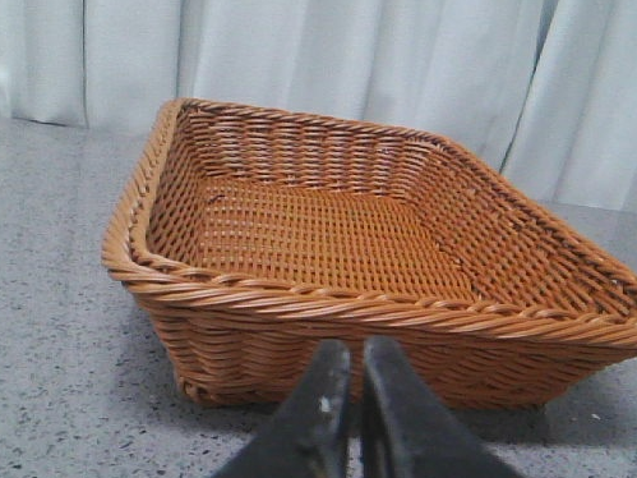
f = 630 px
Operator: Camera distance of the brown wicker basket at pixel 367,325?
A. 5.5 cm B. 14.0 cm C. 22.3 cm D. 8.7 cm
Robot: C
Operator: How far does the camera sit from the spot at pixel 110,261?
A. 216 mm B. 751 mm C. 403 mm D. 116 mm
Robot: A
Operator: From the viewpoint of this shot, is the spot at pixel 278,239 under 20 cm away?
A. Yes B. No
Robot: B
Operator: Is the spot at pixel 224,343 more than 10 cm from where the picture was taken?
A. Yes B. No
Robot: A
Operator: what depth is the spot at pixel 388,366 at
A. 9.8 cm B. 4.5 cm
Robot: A
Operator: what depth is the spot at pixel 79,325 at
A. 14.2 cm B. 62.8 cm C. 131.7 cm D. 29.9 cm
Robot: D
